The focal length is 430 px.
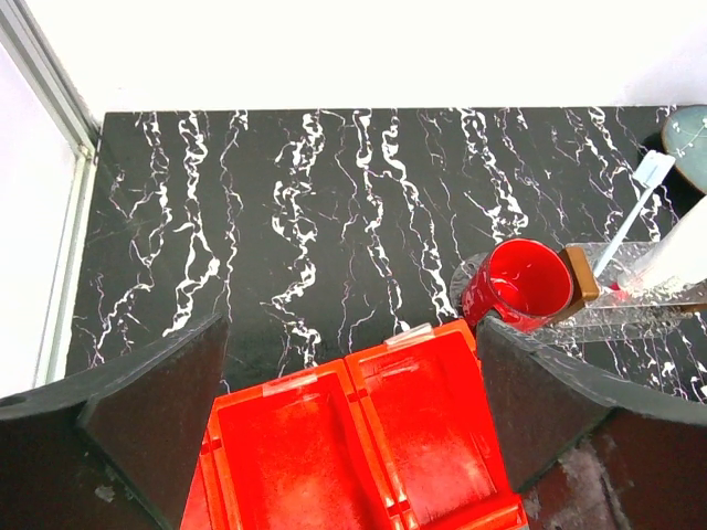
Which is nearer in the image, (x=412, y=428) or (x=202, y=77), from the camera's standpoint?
(x=412, y=428)

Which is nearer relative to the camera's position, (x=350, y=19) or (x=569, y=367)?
(x=569, y=367)

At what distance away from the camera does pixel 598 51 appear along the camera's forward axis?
1.929 ft

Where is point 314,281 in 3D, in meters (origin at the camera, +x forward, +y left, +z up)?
(0.488, 0.046, -0.013)

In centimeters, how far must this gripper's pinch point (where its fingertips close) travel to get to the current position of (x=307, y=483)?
30.5

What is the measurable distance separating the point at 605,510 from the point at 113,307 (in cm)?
47.7

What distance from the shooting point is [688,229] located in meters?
0.393

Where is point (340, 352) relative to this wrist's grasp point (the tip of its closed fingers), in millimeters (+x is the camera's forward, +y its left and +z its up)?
(305, 13, -69)

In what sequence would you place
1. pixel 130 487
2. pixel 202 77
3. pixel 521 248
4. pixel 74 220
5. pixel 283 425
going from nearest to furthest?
pixel 130 487
pixel 283 425
pixel 521 248
pixel 74 220
pixel 202 77

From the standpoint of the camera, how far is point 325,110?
611 millimetres

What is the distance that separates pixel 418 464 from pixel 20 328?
15.71 inches

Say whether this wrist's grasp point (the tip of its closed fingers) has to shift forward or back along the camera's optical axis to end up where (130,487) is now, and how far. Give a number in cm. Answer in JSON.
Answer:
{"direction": "back", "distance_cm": 6.2}

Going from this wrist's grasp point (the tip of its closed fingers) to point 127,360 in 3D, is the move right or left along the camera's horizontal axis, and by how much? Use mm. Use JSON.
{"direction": "left", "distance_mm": 50}

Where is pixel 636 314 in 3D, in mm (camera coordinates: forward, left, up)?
(501, -331, -53)

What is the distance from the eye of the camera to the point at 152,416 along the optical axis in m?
0.096

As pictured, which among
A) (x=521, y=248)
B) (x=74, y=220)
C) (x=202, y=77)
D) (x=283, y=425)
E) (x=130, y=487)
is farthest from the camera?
(x=202, y=77)

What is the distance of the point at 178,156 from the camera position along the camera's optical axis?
0.546 metres

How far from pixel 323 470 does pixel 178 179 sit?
0.377 metres

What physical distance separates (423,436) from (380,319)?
0.128 m

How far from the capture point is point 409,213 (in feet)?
1.793

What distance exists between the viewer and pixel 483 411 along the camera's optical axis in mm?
396

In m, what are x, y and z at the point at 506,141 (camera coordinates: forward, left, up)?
(0.624, -0.220, 0.185)

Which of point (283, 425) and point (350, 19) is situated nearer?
point (283, 425)

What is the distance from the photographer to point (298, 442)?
1.341 feet

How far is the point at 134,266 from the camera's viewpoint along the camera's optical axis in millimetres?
471

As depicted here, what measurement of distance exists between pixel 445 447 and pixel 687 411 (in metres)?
0.383

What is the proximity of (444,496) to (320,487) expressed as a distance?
4.55 inches
